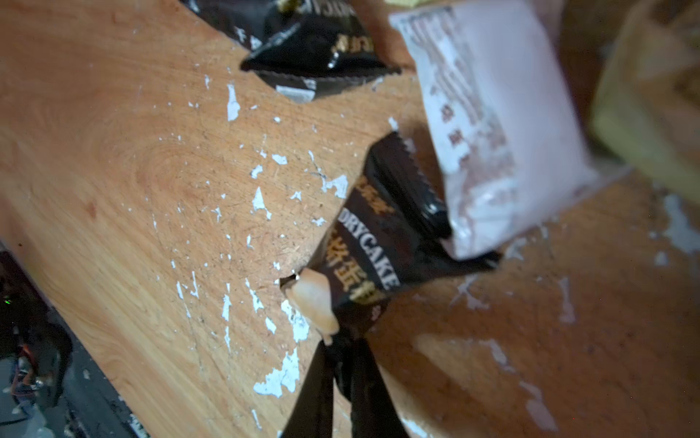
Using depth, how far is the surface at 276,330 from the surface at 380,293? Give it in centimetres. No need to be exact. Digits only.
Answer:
8
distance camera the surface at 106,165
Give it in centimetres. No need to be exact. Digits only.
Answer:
19
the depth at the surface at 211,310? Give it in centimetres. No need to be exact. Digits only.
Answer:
15
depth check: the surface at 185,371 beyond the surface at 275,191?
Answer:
yes
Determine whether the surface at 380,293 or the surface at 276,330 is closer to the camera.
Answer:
surface at 380,293
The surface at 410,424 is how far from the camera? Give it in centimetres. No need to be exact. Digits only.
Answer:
10
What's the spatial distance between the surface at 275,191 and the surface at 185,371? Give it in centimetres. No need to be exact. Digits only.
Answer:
13
